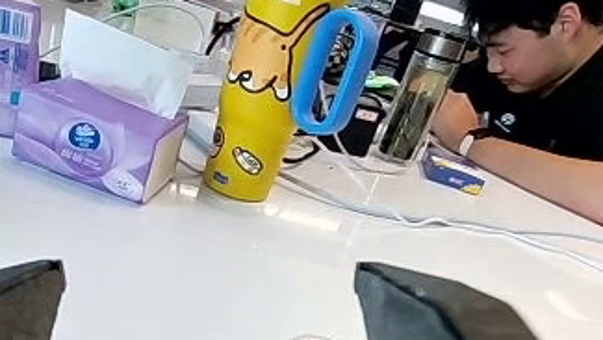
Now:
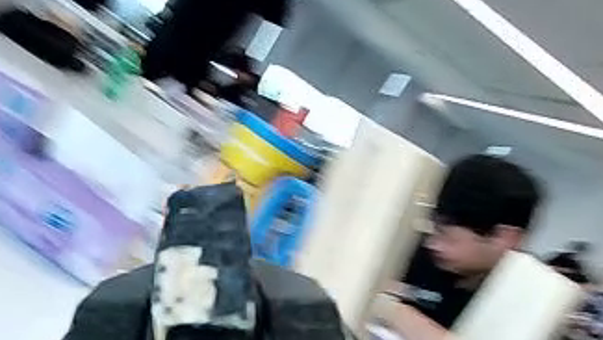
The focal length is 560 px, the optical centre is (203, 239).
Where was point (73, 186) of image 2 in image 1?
[91, 98]
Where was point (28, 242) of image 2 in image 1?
[62, 172]
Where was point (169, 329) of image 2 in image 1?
moved
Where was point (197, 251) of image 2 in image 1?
moved
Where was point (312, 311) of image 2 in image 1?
on the gripper
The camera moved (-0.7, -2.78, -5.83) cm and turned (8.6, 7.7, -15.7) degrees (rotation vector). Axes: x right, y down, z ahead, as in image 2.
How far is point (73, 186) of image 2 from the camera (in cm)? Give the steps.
Same point in image 1: (91, 98)
Lens distortion: small
Corrected for the turn = (91, 98) rotated by (-8.6, -7.7, 15.7) degrees = (47, 146)
Disparity in y = 146 − 186 = -40 px
Pixels from centre = 146 − 239 = -93 px
Depth = (focal length × move down − pixels from centre × move ahead) ÷ disparity = (560 × (-2.78) − (-93) × (-5.83)) ÷ (-40) = (-1556.8 − 542.19) ÷ (-40) = -2098.99 ÷ (-40) = 52.5 cm
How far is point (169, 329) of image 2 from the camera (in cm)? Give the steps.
Same point in image 1: it moved, so can't triangulate
Estimated depth ≈ 6.6 cm
